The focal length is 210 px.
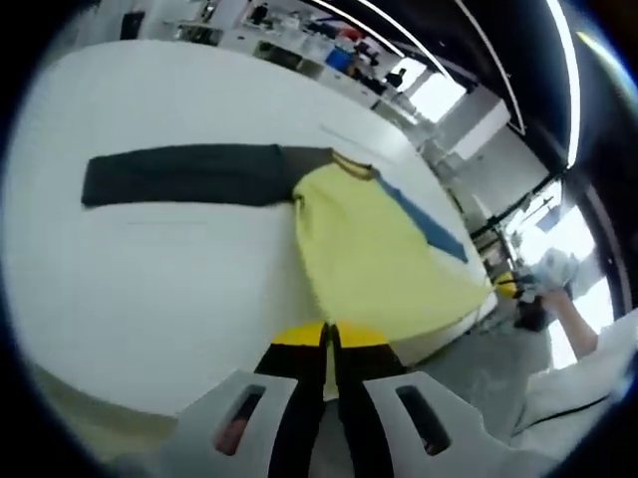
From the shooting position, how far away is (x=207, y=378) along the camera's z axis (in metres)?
0.127

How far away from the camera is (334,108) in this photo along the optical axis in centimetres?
71.5

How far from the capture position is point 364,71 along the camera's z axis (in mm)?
2078

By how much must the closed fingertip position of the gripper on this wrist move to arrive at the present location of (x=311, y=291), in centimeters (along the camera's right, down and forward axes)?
(-1.6, 1.5, 11.2)

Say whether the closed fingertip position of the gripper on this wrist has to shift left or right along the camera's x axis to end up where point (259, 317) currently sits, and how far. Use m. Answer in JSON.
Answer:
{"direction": "left", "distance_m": 0.063}

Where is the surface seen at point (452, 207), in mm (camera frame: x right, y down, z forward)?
(582, -124, 863)

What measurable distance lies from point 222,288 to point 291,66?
341.9cm

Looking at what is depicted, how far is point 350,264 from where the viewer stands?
0.285 meters

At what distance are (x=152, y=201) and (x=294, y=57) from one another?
131.10 inches

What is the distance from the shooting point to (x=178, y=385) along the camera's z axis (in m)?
0.107

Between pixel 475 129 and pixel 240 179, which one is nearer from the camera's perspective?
pixel 240 179

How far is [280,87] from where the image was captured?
577mm

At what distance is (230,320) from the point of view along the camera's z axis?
0.170 meters

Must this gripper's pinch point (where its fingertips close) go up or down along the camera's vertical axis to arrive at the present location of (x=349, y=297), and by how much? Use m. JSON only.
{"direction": "down", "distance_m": 0.026}

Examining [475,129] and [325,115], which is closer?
[325,115]

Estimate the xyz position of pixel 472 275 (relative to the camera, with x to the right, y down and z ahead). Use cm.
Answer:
(48.0, 13.7, 57.5)

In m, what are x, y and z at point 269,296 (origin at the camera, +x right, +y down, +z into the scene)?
(-0.060, 0.064, 0.207)

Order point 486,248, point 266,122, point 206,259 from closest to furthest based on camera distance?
point 206,259 < point 266,122 < point 486,248

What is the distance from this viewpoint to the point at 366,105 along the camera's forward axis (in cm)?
225.8

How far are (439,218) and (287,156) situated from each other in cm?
54.2

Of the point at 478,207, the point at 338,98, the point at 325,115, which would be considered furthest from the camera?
the point at 478,207

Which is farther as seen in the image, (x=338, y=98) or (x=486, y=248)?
(x=486, y=248)

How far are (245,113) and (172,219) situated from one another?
0.310 m

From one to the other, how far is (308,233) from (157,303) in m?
0.202

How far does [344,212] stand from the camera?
344mm

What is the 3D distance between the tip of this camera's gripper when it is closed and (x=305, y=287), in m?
0.115

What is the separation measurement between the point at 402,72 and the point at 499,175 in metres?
3.192
